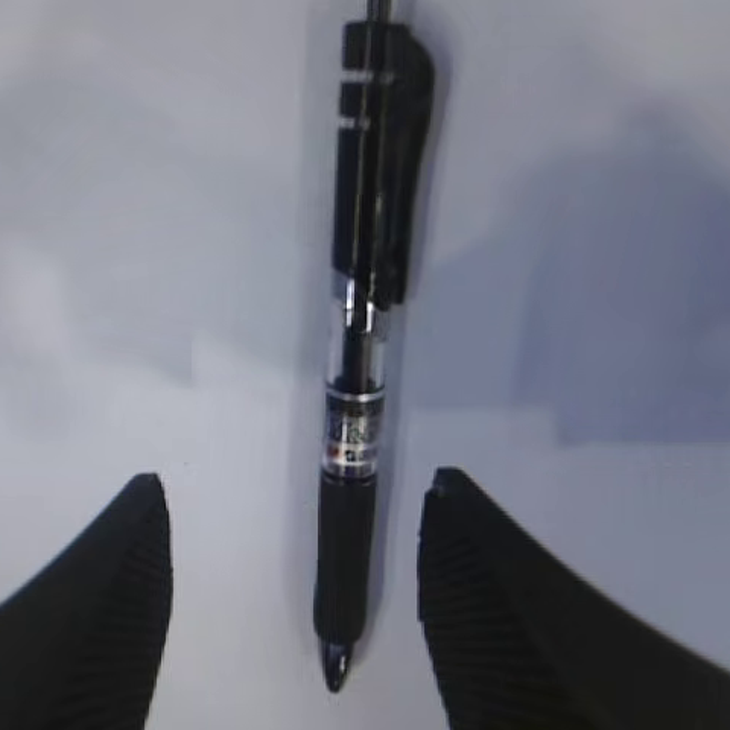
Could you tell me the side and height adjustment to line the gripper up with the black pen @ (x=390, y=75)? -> right: 0.018 metres; up: 0.061 metres
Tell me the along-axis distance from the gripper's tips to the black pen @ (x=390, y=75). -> 0.031 metres
